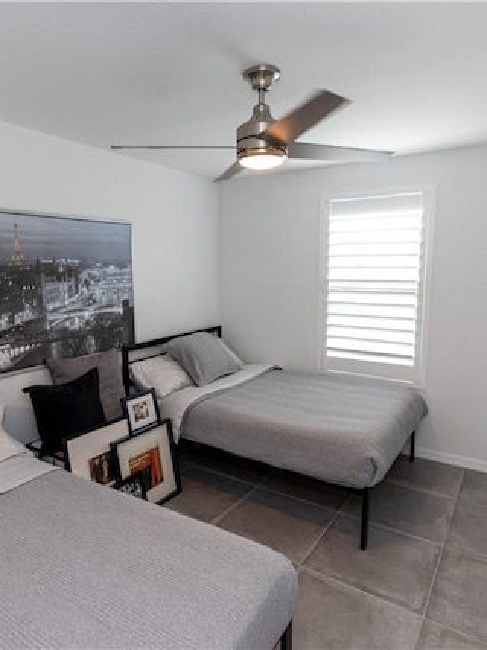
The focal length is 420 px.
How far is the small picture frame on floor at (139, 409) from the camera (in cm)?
288.3
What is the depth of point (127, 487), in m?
2.648
